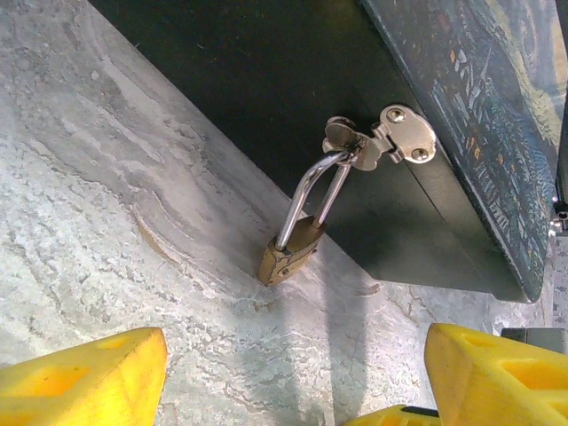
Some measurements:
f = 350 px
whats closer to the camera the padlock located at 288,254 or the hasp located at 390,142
hasp

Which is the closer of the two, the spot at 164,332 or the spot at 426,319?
spot at 164,332

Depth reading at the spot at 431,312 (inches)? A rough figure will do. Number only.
11

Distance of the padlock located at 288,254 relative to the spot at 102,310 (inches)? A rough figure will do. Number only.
3

